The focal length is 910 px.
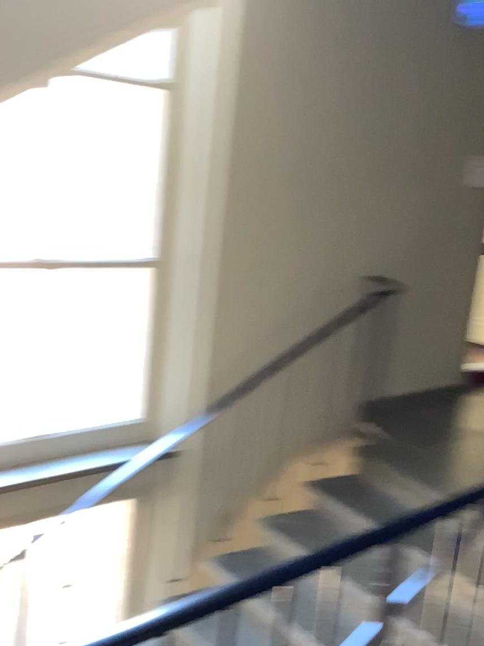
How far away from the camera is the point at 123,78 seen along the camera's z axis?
14.1ft

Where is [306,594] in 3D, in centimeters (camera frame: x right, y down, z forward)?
(32, 135, 446)

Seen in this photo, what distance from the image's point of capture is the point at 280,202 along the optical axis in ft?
15.8

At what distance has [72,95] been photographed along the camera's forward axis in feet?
13.6

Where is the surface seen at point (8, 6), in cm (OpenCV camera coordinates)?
(-45, -61, 179)

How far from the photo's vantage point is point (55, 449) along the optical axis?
4466 mm

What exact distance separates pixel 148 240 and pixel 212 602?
187 centimetres

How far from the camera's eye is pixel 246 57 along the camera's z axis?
4.55 meters

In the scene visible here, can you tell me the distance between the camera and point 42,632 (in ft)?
15.2

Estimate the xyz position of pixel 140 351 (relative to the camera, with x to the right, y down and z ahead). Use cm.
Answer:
(-53, 15, 475)

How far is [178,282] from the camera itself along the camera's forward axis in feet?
15.7

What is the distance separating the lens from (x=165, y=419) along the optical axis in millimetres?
4893

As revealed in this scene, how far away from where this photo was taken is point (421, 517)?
15.2ft
